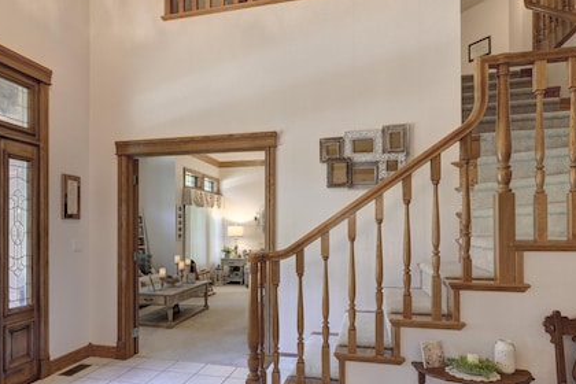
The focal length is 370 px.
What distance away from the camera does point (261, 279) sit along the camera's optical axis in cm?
208

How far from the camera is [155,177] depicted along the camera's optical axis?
762cm

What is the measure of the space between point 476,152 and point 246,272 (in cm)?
704

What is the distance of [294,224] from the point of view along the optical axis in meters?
3.37

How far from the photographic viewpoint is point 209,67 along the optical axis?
3687 millimetres

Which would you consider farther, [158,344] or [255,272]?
[158,344]

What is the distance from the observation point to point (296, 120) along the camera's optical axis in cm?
345

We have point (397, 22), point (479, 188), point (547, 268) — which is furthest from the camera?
point (397, 22)

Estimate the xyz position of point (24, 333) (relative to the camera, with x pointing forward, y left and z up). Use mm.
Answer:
(2923, 2257, -1213)

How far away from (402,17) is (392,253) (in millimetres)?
2004

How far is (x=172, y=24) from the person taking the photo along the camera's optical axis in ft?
12.5

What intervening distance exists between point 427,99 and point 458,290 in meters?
1.88

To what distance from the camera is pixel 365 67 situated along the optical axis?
11.1 ft

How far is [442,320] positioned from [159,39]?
3585 millimetres

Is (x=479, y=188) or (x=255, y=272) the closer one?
(x=255, y=272)

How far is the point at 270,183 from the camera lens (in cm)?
344

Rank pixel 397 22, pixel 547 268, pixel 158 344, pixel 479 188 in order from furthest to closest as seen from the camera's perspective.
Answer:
pixel 158 344 → pixel 397 22 → pixel 479 188 → pixel 547 268

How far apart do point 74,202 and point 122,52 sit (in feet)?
5.31

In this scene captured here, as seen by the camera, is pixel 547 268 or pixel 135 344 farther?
pixel 135 344

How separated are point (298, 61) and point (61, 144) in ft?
7.79

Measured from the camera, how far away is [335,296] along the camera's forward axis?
10.5ft

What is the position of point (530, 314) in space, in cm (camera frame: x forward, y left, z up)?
(187, -119, -62)

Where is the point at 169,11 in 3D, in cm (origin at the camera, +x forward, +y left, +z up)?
(384, 121, 179)
